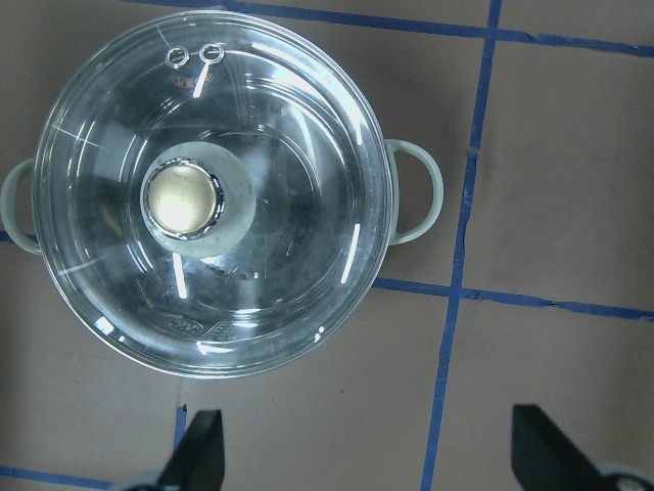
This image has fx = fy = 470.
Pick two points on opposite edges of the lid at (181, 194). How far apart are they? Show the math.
Real size ~ 24.1 cm
Edge pixels: (34, 194), (390, 194)
Apparent size = 390 - 34 = 356 px
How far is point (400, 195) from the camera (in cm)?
44.3
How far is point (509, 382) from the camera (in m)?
0.449
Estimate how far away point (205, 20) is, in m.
0.308
